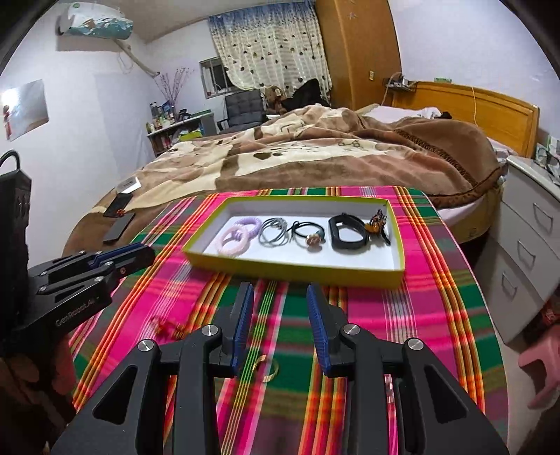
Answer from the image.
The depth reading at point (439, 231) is 27 centimetres.
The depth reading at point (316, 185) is 59 centimetres.
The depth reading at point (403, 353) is 6 centimetres.
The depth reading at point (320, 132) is 101 centimetres.
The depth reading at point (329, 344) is 7 centimetres.
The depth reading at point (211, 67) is 201 centimetres.
